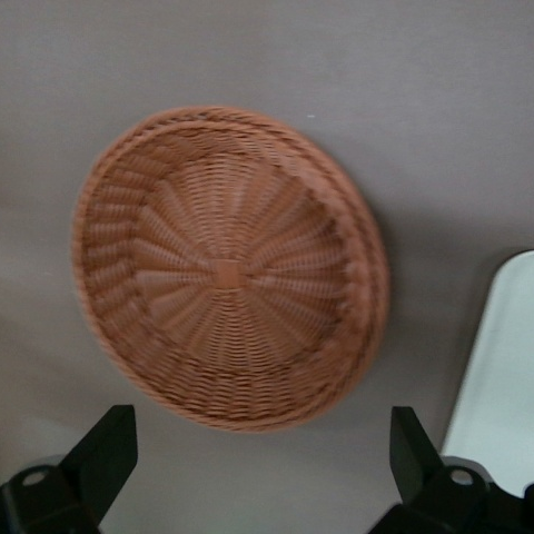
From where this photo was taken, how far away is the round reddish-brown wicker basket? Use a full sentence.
The distance between the lens and the round reddish-brown wicker basket is 40.9 centimetres.
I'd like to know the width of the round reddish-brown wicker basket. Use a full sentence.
The physical width of the round reddish-brown wicker basket comes out to 28.7 centimetres.
